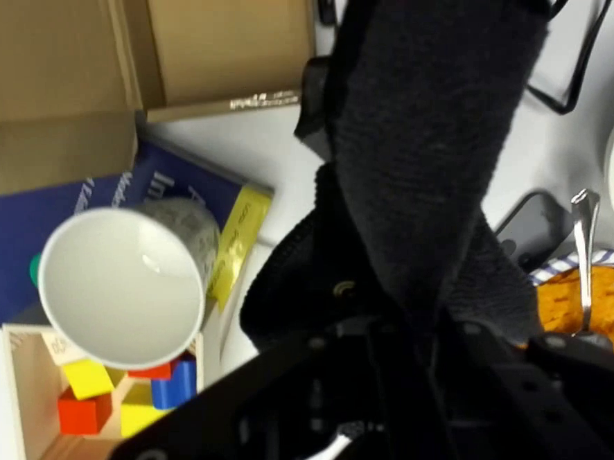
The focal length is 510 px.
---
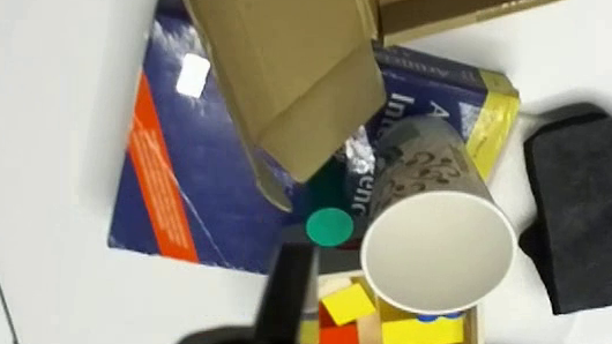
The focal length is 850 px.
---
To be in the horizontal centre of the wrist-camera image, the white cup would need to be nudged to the left.
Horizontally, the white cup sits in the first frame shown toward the left.
